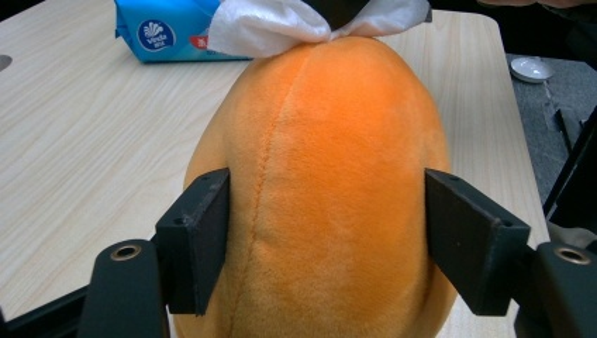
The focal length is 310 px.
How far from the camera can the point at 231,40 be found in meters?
0.097

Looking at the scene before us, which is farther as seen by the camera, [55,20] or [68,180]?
[55,20]

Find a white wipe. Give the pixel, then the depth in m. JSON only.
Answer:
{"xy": [273, 24], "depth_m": 0.092}

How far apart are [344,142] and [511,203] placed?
0.566 feet

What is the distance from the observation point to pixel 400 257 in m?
0.075

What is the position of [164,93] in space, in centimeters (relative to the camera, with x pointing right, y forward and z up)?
(-12.3, 27.8, 6.9)

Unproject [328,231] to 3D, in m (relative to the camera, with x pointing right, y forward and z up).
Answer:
(0.007, 0.072, -0.015)

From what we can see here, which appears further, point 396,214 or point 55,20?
point 55,20

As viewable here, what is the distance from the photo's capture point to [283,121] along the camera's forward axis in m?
0.078

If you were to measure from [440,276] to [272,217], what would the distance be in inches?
2.07

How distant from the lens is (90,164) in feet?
0.738

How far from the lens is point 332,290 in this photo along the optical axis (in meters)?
0.070

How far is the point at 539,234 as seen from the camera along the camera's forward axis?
180 mm

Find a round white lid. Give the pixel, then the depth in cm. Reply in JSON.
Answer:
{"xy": [532, 68], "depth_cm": 129.8}

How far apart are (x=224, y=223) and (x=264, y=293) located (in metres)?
0.020

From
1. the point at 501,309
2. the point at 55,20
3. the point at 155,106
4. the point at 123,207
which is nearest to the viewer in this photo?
the point at 501,309

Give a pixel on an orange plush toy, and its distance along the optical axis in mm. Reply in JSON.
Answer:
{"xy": [331, 175], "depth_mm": 75}

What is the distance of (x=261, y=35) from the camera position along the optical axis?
0.302ft

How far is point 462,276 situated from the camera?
72 millimetres

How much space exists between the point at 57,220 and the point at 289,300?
0.649 ft
